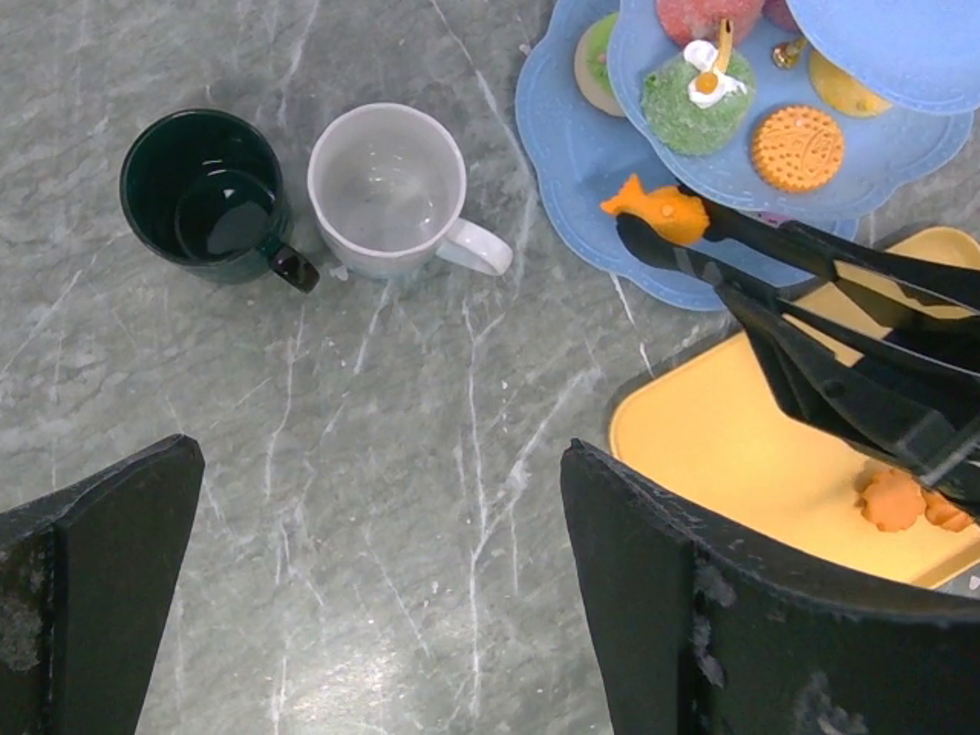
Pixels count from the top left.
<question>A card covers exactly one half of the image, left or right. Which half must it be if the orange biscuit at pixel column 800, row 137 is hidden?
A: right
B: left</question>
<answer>A: right</answer>
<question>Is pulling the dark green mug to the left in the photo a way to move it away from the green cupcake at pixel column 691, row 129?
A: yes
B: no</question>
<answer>A: yes</answer>
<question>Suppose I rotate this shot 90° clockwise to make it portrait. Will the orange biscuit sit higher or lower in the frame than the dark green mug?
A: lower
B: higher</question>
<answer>A: lower</answer>
